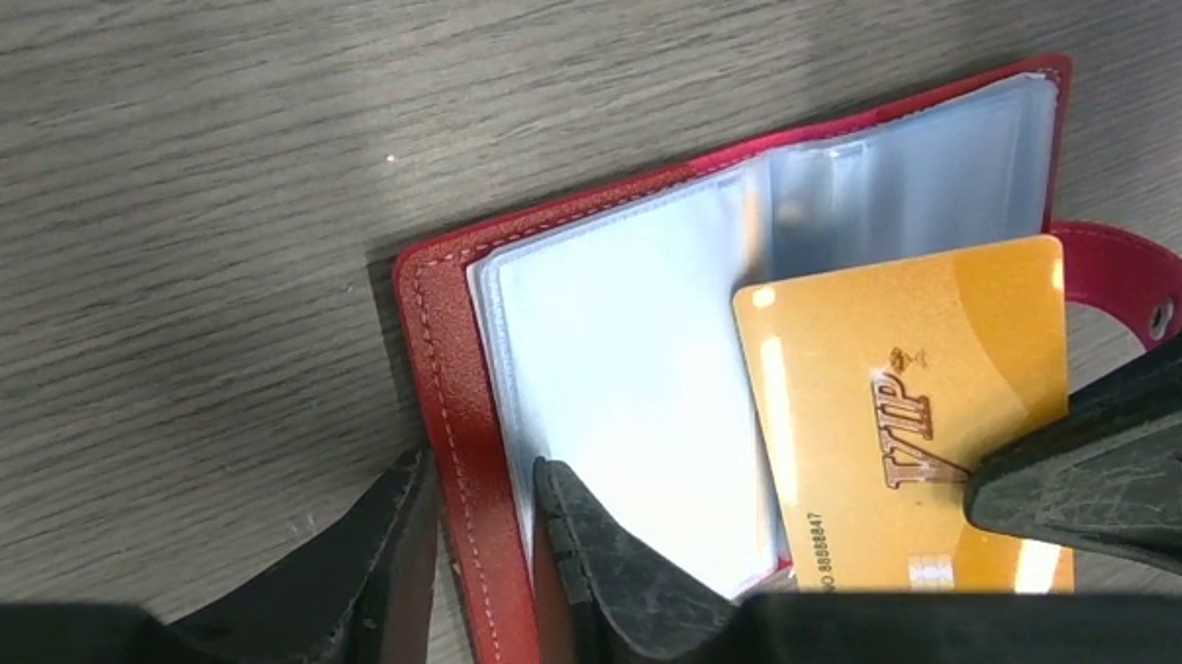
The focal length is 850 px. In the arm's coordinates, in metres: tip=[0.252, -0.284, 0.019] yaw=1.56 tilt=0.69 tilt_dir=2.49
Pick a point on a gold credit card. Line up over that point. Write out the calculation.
Gold credit card: pixel (886, 390)
Going straight down, the gripper lands at: (475, 474)
Offset right in the picture ≈ 0.078 m
Offset up in the picture ≈ 0.010 m
Picture right, in the arm's axes = (cos(yaw), sin(yaw)) = (cos(1.56), sin(1.56)) = (0.011, 1.000)
Picture up, in the arm's axes = (-sin(yaw), cos(yaw)) = (-1.000, 0.011)
Move = offset right * picture right + offset up * picture up = 0.078 * (0.011, 1.000) + 0.010 * (-1.000, 0.011) = (-0.009, 0.078) m
Target = tip + move = (0.252, -0.284) + (-0.009, 0.078) = (0.243, -0.206) m
Distance to move = sqrt((-0.009)^2 + 0.078^2) = 0.079 m
Lined up before moving (within 0.02 m)? 0.079 >= 0.02, so no
